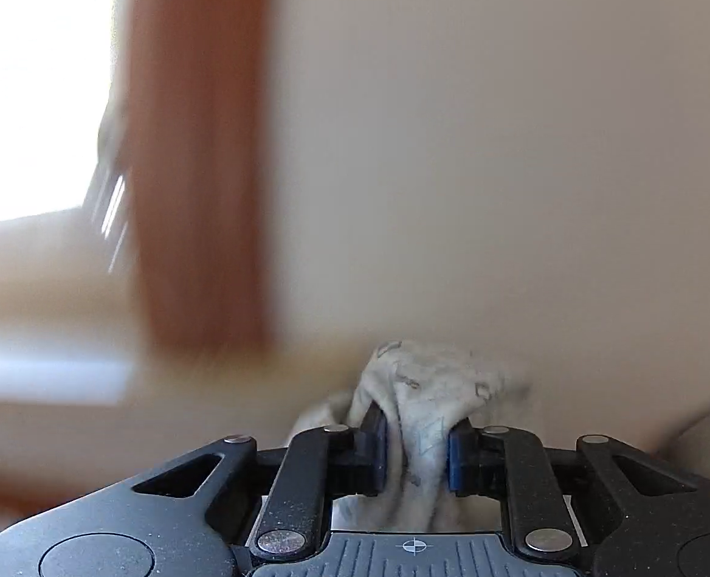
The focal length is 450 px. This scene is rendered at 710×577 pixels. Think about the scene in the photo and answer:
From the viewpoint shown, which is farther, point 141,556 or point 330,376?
point 330,376

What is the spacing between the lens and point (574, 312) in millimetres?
249

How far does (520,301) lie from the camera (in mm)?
242

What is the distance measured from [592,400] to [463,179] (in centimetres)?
18.0

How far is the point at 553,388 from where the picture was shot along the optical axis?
0.864 feet

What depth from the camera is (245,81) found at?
0.19 meters

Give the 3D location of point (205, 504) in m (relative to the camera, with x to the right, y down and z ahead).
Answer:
(-0.026, 0.035, 0.065)

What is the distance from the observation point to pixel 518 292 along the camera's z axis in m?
0.24

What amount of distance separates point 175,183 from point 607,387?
29.4 cm

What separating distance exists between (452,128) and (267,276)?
0.12 metres

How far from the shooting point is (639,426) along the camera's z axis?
287 millimetres

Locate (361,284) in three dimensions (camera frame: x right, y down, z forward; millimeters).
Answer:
(3, -2, 228)

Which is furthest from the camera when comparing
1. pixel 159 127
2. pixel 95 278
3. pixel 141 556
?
pixel 95 278

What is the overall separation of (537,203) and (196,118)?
180 millimetres

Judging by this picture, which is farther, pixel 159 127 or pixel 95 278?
pixel 95 278

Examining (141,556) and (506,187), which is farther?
(506,187)

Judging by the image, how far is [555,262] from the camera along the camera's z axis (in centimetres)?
23.8

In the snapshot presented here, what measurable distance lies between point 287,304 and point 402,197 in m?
0.08

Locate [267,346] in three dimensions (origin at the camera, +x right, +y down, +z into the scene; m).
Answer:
(-0.045, 0.029, 0.226)

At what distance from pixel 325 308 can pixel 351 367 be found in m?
0.04

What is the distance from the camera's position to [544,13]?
19.3 cm

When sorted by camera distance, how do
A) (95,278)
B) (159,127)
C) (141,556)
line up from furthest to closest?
(95,278) > (159,127) > (141,556)

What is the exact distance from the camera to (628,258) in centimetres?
24.3
